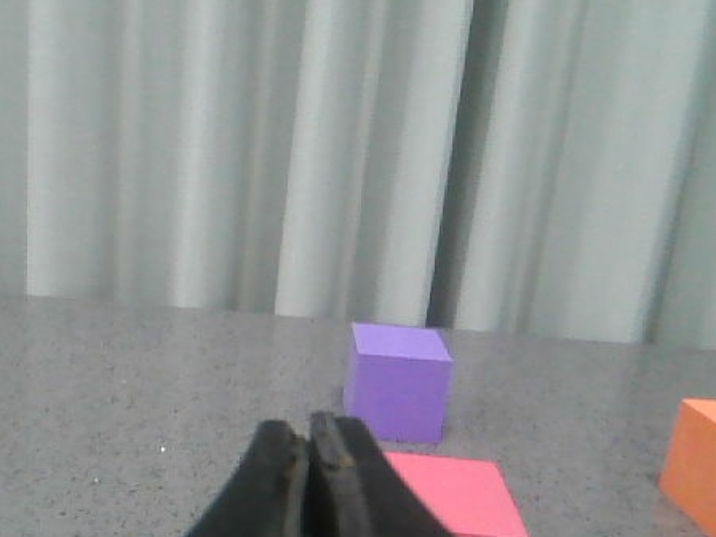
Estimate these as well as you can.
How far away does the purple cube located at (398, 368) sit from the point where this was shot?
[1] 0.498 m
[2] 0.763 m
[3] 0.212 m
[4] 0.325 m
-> [1] 0.498 m
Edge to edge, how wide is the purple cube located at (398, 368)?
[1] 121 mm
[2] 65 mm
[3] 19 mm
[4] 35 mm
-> [2] 65 mm
